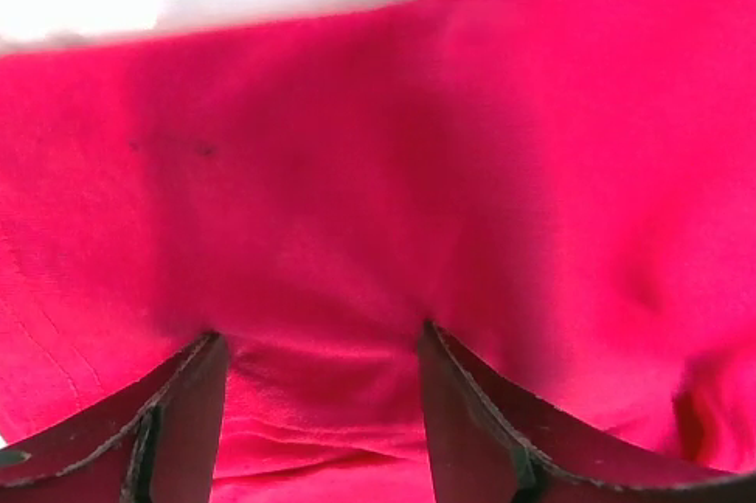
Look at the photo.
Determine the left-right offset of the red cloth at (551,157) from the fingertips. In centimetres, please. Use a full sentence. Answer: The side-to-side move that centers the gripper on the red cloth at (551,157) is 4.9cm right.
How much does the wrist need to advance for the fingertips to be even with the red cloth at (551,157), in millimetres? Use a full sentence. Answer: Counting only the direction the gripper points, the red cloth at (551,157) is ahead of the jaw tips by 18mm.
